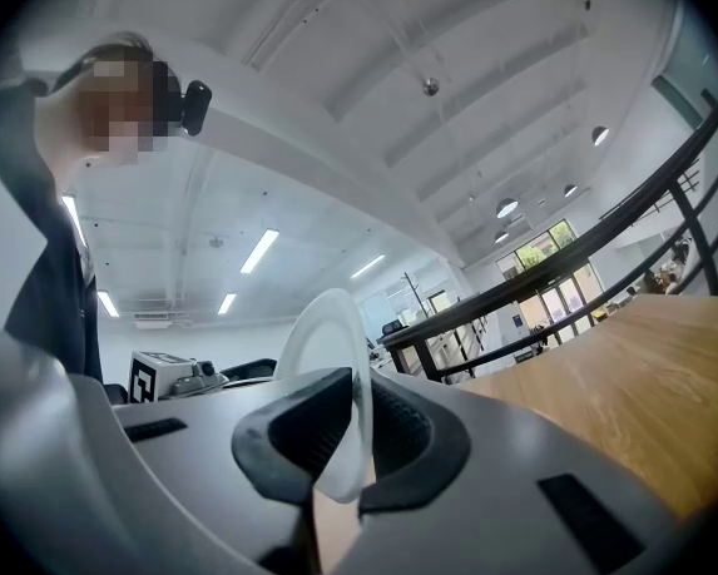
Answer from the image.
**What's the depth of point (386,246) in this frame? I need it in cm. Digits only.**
575

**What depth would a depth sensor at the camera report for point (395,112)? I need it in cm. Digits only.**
225

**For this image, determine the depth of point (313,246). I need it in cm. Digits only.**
501

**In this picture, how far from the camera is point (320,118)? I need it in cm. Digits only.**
170

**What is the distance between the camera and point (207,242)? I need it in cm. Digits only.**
320

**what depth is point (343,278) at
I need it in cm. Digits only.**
675

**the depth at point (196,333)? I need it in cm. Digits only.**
457

